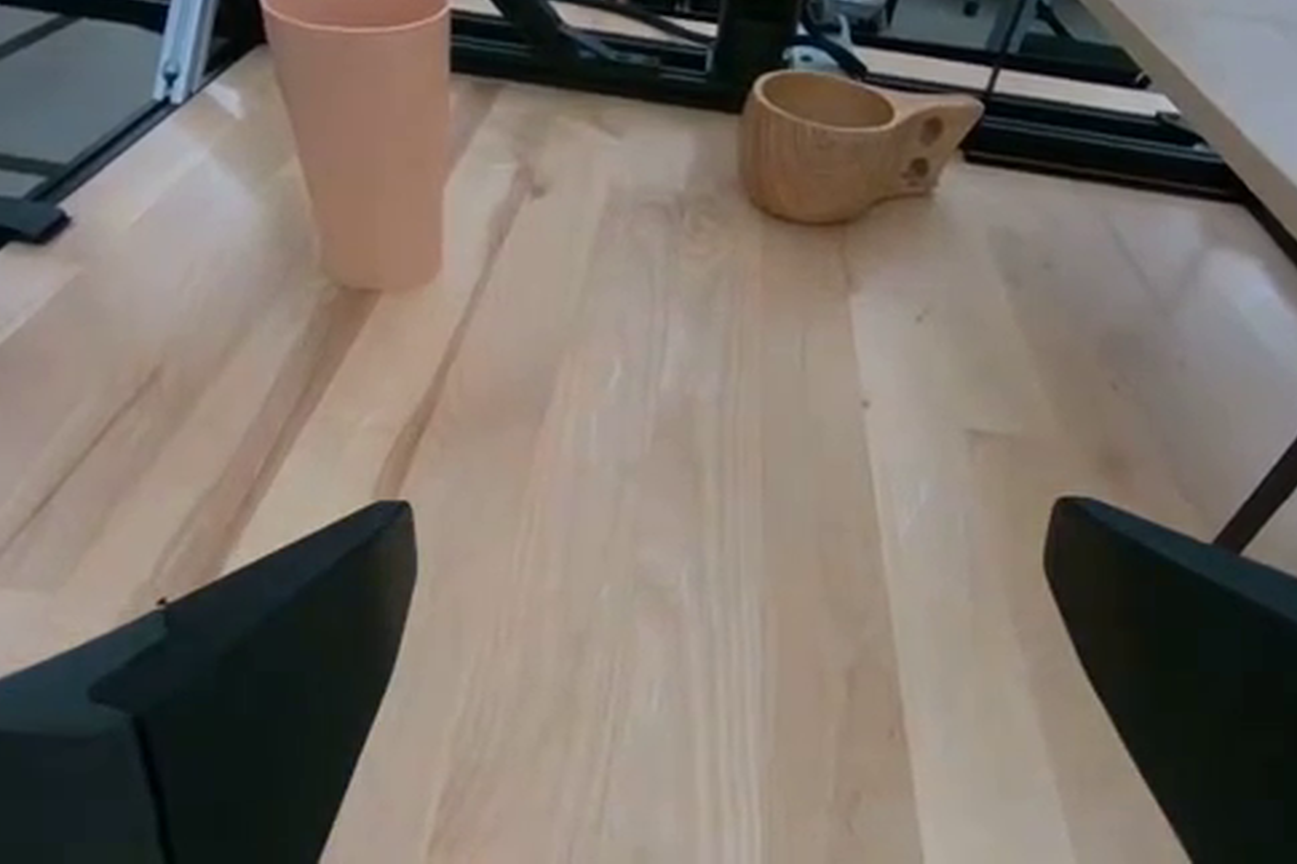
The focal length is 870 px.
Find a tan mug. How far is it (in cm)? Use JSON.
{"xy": [846, 145], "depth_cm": 47.9}
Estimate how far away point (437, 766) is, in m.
0.253
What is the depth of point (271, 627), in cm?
7.3
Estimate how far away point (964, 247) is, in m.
0.519
